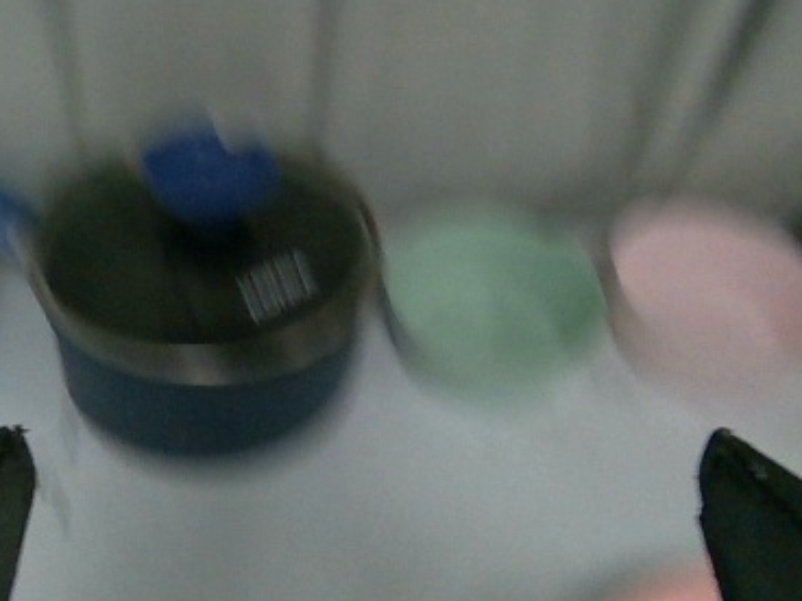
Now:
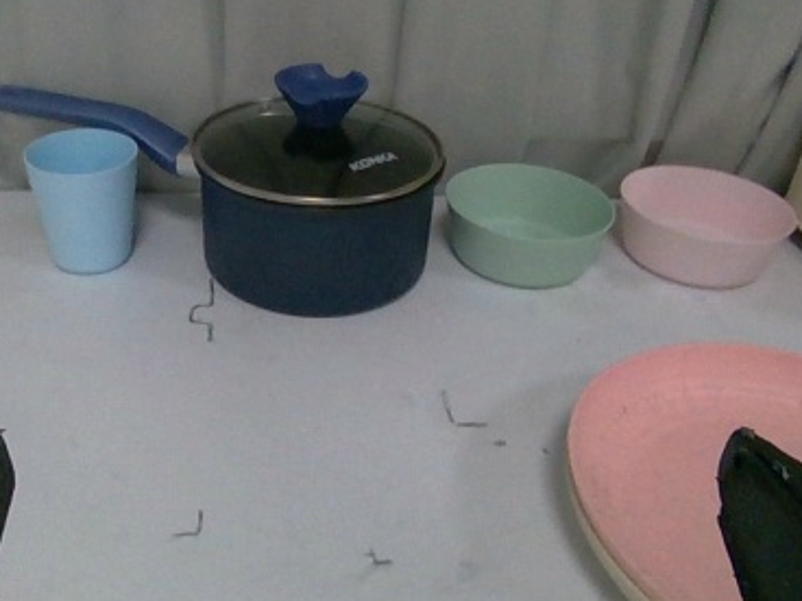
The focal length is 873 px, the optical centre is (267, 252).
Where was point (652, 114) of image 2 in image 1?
[663, 150]
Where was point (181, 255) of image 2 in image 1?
[36, 352]
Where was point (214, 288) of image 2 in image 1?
[76, 425]
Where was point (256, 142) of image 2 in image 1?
[116, 243]
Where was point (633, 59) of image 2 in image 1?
[643, 89]
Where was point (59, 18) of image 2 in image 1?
out of view
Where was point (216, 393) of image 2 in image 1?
out of view
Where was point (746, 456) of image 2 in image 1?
on the gripper
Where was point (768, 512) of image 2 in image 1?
on the gripper
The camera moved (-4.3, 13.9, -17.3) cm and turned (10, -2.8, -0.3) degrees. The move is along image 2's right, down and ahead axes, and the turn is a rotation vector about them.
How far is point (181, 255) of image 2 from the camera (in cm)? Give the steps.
Match in image 1: (36, 352)
Lens distortion: small
Corrected for the turn = (36, 352) rotated by (-10, 2.8, 0.3) degrees = (73, 508)
Disparity in y = 508 - 255 = 253 px
Pixels from centre = 508 - 252 = 256 px
Depth = (focal length * move down - pixels from centre * move ahead) / disparity = (873 * 13.9 - 256 * (-17.3)) / 253 = (12134.7 - (-4428.8)) / 253 = 16563.5 / 253 = 65.5 cm
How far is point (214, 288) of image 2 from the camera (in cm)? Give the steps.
Match in image 1: (76, 425)
Lens distortion: small
Corrected for the turn = (76, 425) rotated by (-10, 2.8, 0.3) degrees = (110, 587)
Disparity in y = 587 - 288 = 299 px
Pixels from centre = 587 - 252 = 335 px
Depth = (focal length * move down - pixels from centre * move ahead) / disparity = (873 * 13.9 - 335 * (-17.3)) / 299 = (12134.7 - (-5795.5)) / 299 = 17930.2 / 299 = 60.0 cm
